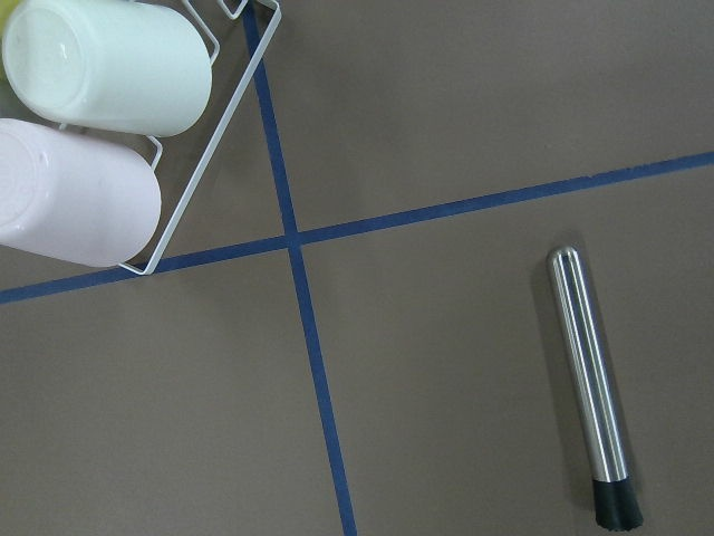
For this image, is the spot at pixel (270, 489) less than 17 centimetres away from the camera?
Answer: No
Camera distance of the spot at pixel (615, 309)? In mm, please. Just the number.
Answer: 400
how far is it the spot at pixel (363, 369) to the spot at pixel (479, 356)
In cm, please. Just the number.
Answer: 8.9
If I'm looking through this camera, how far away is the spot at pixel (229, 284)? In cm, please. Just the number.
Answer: 39.3
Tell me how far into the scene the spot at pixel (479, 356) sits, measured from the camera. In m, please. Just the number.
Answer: 0.397
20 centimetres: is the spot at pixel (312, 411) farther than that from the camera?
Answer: Yes
